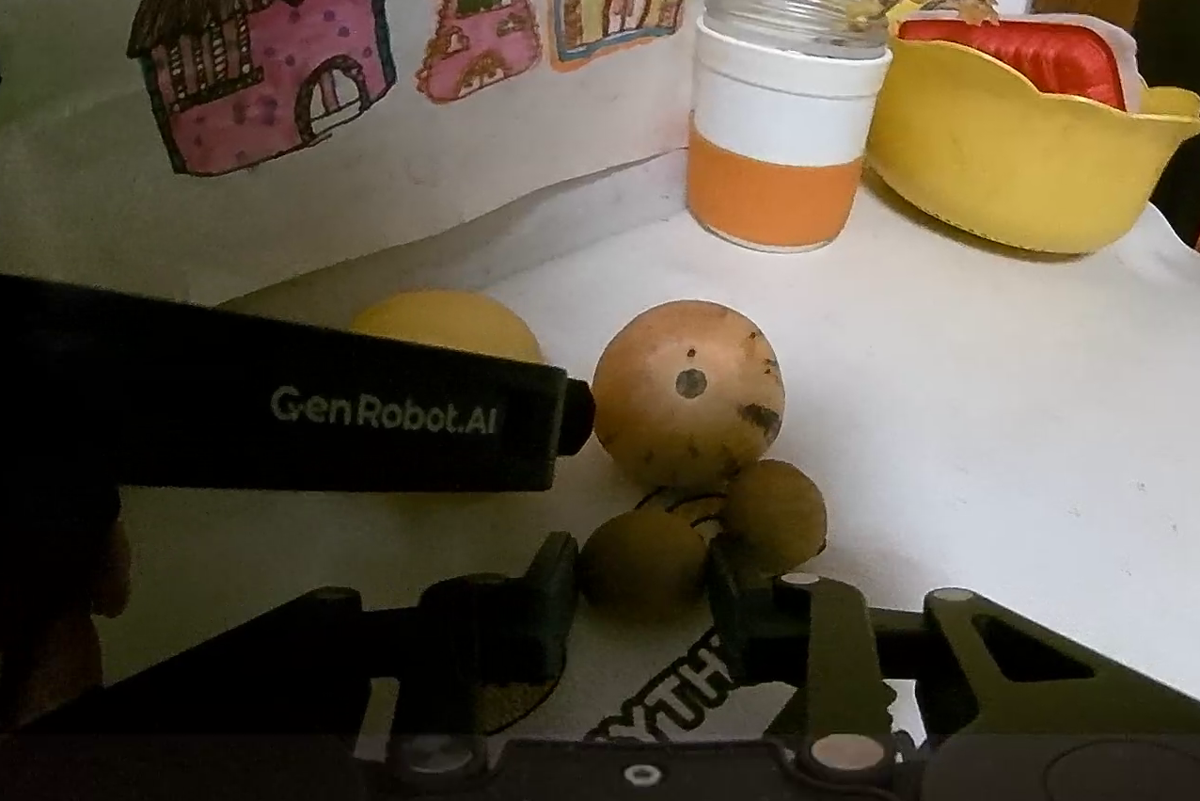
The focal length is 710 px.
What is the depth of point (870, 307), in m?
0.278
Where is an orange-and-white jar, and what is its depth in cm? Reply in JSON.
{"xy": [788, 78], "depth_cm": 25.3}
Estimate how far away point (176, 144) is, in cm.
16.0
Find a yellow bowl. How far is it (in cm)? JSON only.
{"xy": [1013, 164], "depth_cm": 27.4}
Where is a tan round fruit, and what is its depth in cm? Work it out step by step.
Position in the image: (689, 392)
Edges: (688, 301), (688, 487)
Apparent size = 487 − 301 = 186 px
Actual size ≈ 4.8 cm
Depth = focal length × actual size ÷ apparent size = 710 × 4.8 ÷ 186 = 18.3 cm
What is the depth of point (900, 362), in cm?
25.1
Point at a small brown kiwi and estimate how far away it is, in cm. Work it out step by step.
Position in the image: (642, 563)
Edges: (642, 507), (642, 620)
Apparent size = 620 − 507 = 113 px
Actual size ≈ 2.3 cm
Depth = focal length × actual size ÷ apparent size = 710 × 2.3 ÷ 113 = 14.5 cm
